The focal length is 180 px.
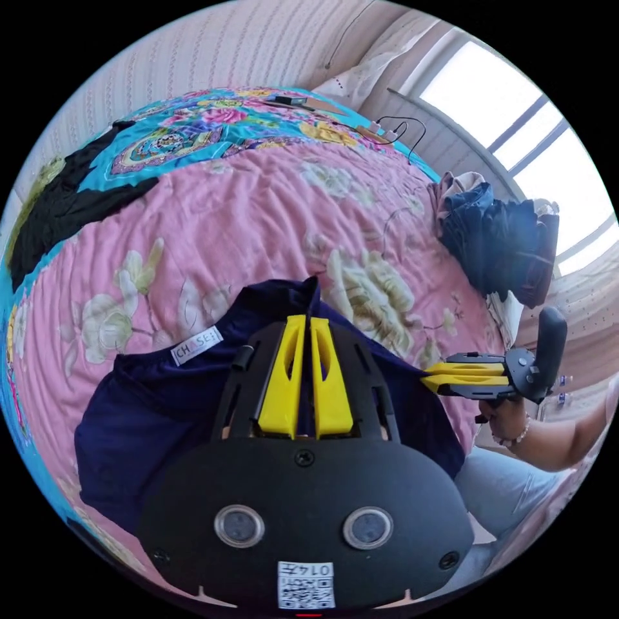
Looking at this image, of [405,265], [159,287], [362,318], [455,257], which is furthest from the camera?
[455,257]

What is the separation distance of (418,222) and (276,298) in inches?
17.21

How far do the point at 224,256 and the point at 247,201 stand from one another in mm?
108

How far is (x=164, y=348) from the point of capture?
0.164 meters

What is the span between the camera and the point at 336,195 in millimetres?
311

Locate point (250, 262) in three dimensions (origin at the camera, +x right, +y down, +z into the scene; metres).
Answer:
(-0.082, -0.069, 0.224)

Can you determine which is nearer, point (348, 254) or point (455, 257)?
point (348, 254)

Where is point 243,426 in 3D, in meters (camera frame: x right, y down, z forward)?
(-0.026, 0.041, 0.058)

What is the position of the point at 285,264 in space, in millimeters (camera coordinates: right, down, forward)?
(-37, -70, 241)

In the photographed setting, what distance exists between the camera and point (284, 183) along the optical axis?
274 millimetres

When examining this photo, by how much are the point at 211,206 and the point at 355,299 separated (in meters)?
0.267

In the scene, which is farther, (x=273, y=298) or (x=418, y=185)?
(x=418, y=185)

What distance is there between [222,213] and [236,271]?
0.330ft

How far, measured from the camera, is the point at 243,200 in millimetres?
241

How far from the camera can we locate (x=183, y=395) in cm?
15.4

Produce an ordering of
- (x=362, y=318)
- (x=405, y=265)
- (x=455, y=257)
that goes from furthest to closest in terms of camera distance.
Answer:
(x=455, y=257) > (x=405, y=265) > (x=362, y=318)

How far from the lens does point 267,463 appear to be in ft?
0.142

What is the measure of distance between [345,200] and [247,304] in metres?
0.280

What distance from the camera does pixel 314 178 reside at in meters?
0.306

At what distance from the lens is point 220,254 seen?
21.0 cm

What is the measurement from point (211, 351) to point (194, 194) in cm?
25.5

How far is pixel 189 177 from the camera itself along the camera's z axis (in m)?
0.228

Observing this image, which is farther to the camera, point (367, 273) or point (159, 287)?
point (367, 273)
